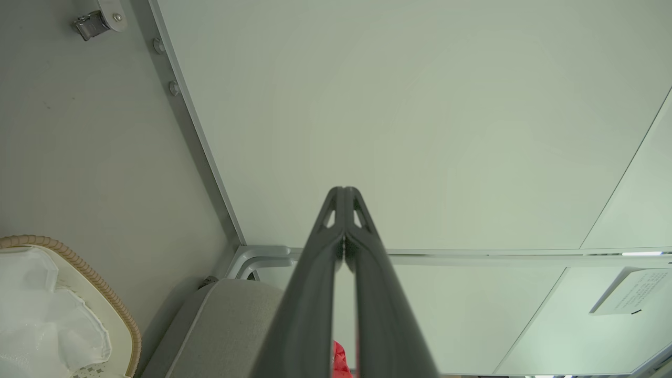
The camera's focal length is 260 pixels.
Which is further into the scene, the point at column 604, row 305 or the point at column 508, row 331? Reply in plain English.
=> I think the point at column 508, row 331.
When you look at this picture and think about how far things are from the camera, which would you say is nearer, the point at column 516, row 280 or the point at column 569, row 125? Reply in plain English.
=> The closer one is the point at column 569, row 125.
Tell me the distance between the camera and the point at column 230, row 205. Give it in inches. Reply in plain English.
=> It's 32.3in away.
